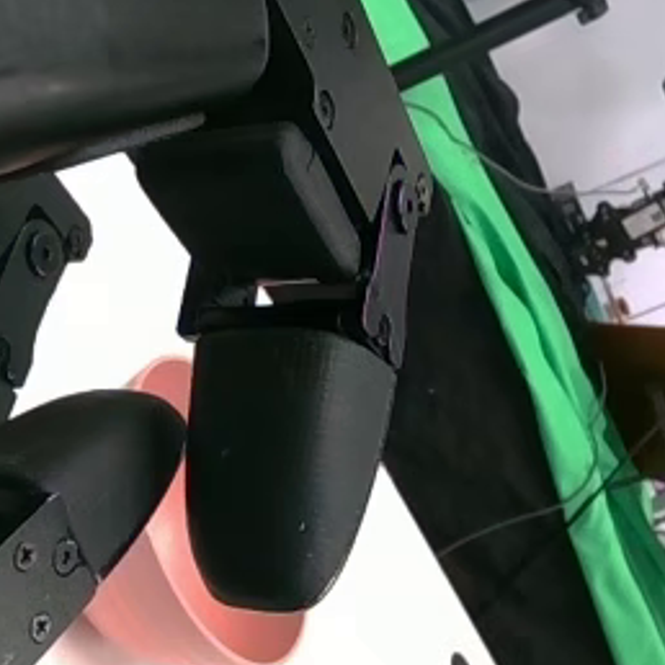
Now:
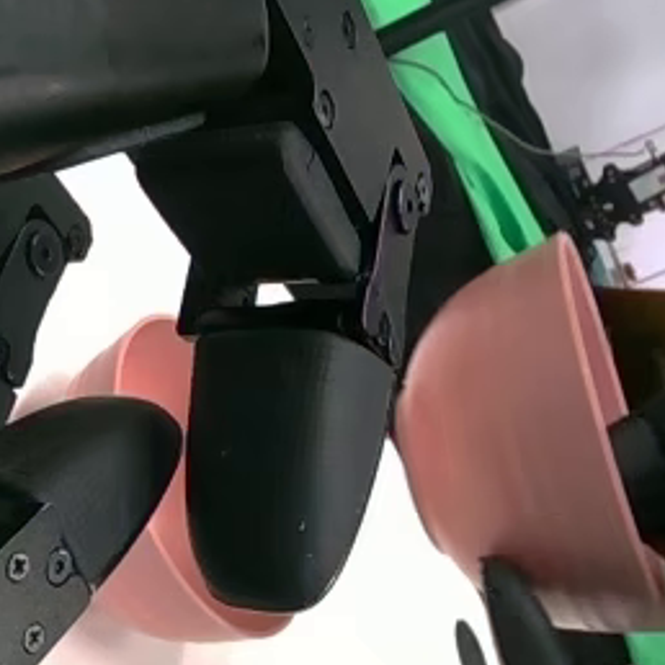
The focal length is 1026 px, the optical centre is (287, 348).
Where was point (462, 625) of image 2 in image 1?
[457, 657]
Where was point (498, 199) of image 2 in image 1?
[494, 237]
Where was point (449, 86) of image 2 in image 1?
[447, 126]
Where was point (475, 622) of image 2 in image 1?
[470, 653]
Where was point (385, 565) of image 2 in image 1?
[383, 597]
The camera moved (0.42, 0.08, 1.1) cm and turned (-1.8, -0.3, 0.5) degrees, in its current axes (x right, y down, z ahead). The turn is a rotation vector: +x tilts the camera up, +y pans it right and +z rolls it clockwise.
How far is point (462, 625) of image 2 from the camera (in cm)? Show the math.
In image 1: (457, 657)
Lens distortion: small
Without the rotation = (457, 657) rotated by (1.8, 0.3, -0.5) degrees = (464, 621)
Parallax in y = 621 - 625 = -4 px, too small to triangulate
Estimated depth ≈ 71.2 cm
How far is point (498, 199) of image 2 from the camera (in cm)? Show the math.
In image 1: (494, 237)
Lens distortion: small
Without the rotation = (494, 237) rotated by (1.8, 0.3, -0.5) degrees = (499, 202)
Parallax in y = 202 - 199 = 3 px, too small to triangulate
Estimated depth ≈ 100.6 cm
